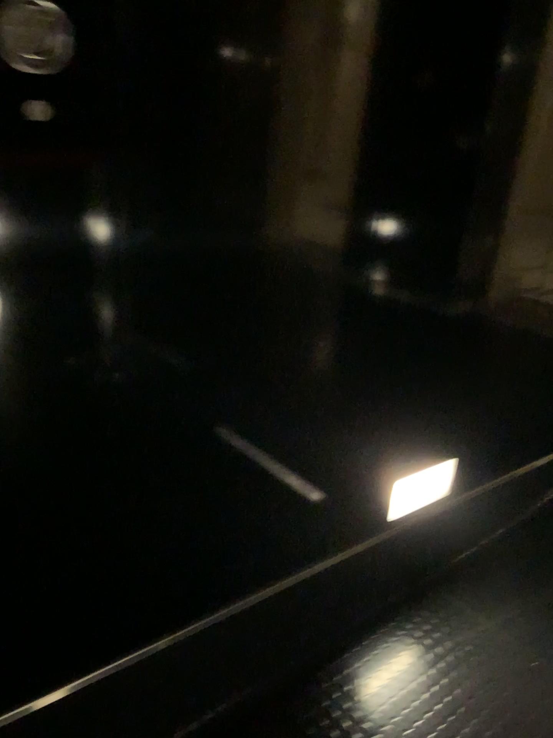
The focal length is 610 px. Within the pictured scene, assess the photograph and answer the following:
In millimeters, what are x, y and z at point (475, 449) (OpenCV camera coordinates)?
(580, 258, 1770)

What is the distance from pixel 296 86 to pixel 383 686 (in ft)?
4.18

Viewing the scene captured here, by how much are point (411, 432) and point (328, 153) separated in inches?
30.0

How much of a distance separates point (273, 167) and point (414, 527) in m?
1.13

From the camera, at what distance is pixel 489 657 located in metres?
1.50

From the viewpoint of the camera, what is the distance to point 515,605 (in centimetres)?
168

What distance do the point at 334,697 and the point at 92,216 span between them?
1.16 m

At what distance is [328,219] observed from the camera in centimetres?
106

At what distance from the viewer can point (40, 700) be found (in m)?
1.00

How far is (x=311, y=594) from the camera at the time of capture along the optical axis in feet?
4.72

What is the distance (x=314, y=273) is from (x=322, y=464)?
44 centimetres

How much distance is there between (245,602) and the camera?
4.20 feet

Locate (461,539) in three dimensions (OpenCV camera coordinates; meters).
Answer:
(0.58, 0.55, 1.89)

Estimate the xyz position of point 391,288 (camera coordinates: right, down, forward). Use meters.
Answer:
(0.24, -0.15, 1.25)

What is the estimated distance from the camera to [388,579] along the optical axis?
1663 mm

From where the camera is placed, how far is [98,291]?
2.69 feet

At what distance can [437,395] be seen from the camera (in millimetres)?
1524
